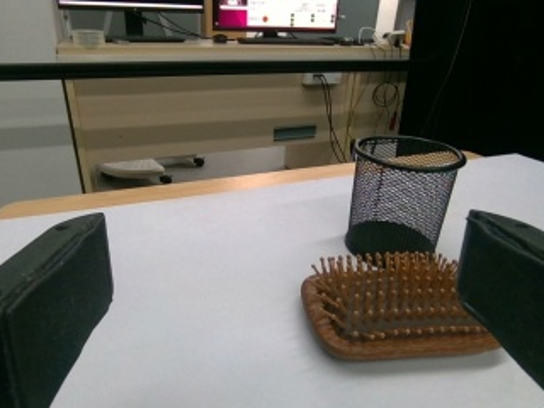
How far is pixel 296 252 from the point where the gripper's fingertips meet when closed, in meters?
0.239

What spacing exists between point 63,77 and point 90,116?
0.367 m

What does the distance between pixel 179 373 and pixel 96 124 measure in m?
1.301

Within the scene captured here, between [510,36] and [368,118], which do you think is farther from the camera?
[368,118]

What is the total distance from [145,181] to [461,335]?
1923 millimetres

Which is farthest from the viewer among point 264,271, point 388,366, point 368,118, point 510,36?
point 368,118

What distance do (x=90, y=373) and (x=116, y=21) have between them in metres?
2.000

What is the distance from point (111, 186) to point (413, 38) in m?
1.565

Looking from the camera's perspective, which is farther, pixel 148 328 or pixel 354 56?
pixel 354 56

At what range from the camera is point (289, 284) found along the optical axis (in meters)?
0.305

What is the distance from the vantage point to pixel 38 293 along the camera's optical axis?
0.060 metres

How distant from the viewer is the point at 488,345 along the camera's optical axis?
248 mm

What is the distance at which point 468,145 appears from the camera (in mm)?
1560

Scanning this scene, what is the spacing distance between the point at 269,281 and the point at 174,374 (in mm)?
113

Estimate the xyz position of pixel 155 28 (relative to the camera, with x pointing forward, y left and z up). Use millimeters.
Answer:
(1751, 567, 856)

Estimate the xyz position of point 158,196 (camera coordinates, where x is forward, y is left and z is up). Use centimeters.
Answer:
(49.1, 15.3, 1.0)

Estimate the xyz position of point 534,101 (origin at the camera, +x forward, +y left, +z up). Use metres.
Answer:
(1.370, -0.929, 0.365)

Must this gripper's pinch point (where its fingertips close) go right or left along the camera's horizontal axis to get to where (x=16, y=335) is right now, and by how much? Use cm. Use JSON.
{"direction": "left", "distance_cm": 4.1}

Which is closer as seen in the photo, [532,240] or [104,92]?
[532,240]

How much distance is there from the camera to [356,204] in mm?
338

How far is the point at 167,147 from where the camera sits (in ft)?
4.794

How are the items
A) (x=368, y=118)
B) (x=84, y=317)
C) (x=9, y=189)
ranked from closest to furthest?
(x=84, y=317)
(x=9, y=189)
(x=368, y=118)

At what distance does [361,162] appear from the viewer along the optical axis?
12.45 inches

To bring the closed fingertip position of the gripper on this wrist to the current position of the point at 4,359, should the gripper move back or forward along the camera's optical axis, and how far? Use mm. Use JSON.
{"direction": "back", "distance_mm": 61}

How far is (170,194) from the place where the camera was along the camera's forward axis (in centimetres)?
49.6

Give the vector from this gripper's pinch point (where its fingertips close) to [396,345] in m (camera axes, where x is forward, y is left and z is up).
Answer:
(0.123, -0.077, -0.082)

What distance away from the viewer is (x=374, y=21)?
4579 mm
